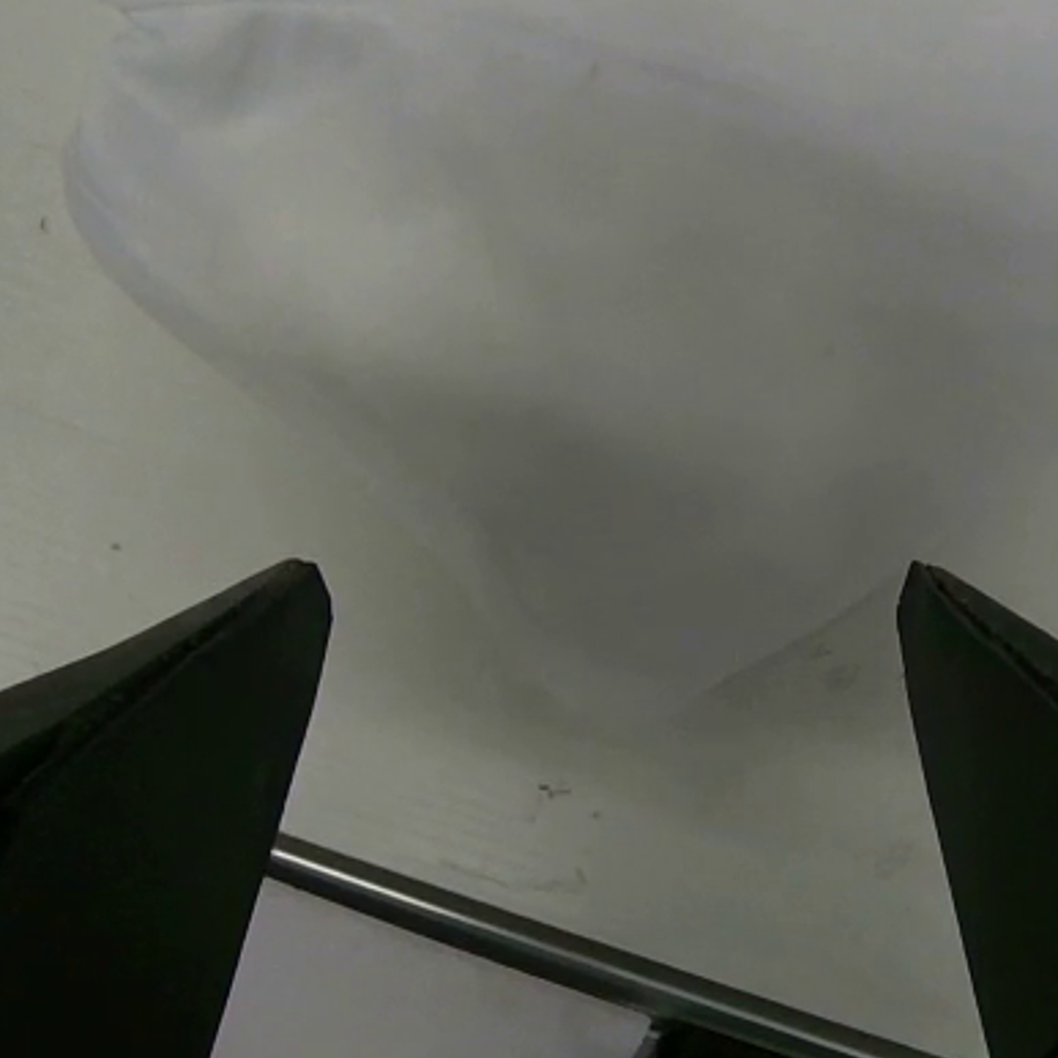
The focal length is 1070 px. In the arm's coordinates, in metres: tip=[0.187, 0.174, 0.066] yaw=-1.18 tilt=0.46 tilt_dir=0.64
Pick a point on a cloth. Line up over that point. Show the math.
Cloth: at (695, 179)
Spot straight below the gripper: (661, 435)
Offset right in the picture ≈ 0.006 m
Offset up in the picture ≈ 0.047 m
Picture right, in the arm's axes = (cos(yaw), sin(yaw)) = (cos(-1.18), sin(-1.18)) = (0.381, -0.925)
Picture up, in the arm's axes = (-sin(yaw), cos(yaw)) = (0.925, 0.381)
Move = offset right × picture right + offset up × picture up = 0.006 × (0.381, -0.925) + 0.047 × (0.925, 0.381) = (0.046, 0.012) m
New position = tip + move = (0.187, 0.174) + (0.046, 0.012) = (0.233, 0.186) m
Length of the move = √(0.046² + 0.012²) = 0.048 m
Lined up before the move (within 0.02 m)? 0.048 ≥ 0.02, so no
